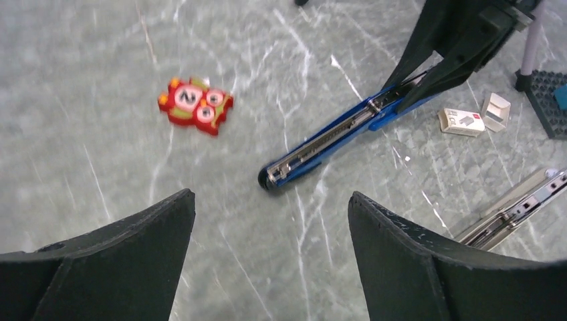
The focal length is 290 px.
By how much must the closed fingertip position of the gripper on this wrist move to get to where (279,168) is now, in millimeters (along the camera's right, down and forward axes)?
(3, -12, 133)

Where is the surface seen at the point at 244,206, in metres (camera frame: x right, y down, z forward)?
(-0.038, 0.044, 0.287)

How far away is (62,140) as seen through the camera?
0.922 ft

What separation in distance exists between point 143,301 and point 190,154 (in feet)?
0.72

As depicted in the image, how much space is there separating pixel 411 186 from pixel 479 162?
11.5cm

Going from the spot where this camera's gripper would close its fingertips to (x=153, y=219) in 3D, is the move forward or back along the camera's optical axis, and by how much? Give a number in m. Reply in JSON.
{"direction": "back", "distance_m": 0.048}

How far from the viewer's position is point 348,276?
27.5 centimetres

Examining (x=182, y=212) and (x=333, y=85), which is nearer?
(x=182, y=212)

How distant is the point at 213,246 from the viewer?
26.4 cm

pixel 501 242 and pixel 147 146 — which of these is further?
pixel 501 242

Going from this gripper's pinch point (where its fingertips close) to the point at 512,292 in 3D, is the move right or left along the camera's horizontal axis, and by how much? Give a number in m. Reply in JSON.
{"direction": "right", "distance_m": 0.044}

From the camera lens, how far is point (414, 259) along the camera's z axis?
0.07 m

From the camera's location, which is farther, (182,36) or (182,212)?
(182,36)

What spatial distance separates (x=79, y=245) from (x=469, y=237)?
328 millimetres

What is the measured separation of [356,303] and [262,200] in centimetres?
13.1

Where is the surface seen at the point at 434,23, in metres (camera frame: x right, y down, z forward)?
(0.138, -0.126, 0.261)

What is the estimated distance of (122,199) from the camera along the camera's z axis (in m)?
0.27

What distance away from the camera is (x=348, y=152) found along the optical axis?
33.8 cm

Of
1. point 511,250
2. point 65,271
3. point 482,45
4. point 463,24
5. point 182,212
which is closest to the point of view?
point 65,271

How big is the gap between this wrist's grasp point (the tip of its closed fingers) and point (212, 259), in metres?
0.14

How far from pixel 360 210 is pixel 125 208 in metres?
0.23

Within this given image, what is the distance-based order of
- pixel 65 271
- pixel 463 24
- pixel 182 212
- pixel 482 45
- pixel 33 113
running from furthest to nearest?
pixel 33 113
pixel 463 24
pixel 482 45
pixel 182 212
pixel 65 271

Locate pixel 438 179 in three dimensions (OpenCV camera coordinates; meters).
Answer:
(0.188, 0.021, 0.346)

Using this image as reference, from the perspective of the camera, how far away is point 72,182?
0.27m

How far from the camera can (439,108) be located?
0.40m

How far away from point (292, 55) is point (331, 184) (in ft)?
0.62

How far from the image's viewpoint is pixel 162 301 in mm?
109
